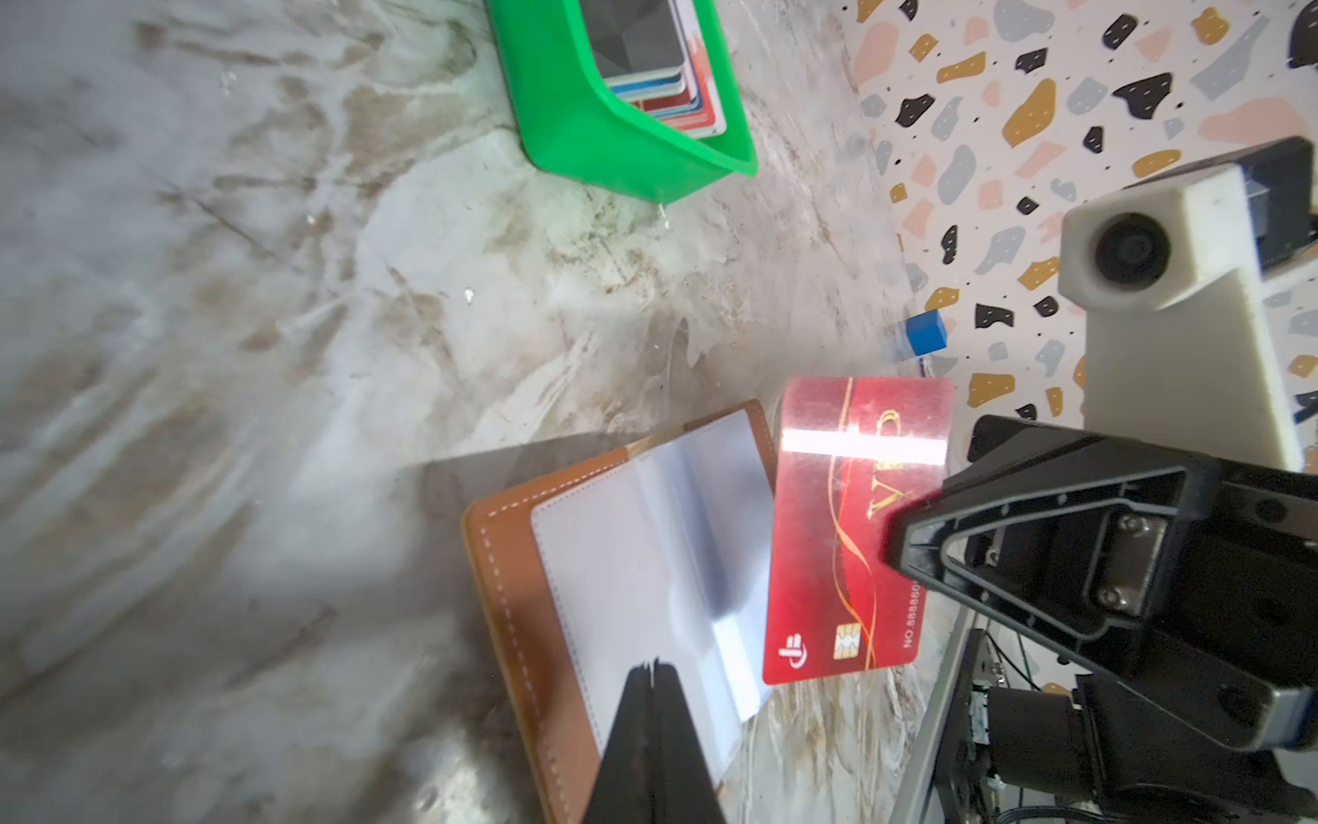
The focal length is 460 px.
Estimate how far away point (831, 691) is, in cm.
22.7
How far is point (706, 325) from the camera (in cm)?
21.2
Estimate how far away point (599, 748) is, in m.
0.11
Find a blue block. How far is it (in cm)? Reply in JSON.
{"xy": [927, 330], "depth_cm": 48.8}
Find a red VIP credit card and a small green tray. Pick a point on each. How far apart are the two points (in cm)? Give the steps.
Red VIP credit card: pixel (862, 450), depth ≈ 13.0 cm
Small green tray: pixel (597, 141), depth ≈ 14.3 cm
Offset across the image ≈ 11.7 cm
Depth offset = 14.3 - 13.0 = 1.3 cm
Straight-line distance = sqrt(offset across the image^2 + depth offset^2) = sqrt(11.7^2 + 1.3^2) = 11.8 cm
